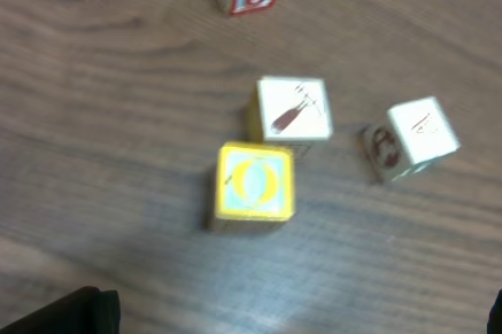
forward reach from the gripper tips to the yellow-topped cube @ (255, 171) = 6.4 centimeters
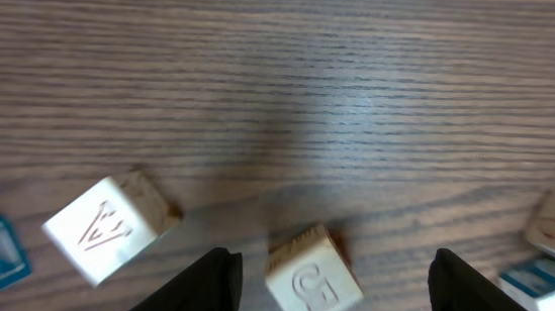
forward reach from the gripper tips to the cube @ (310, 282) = 2.2 centimeters
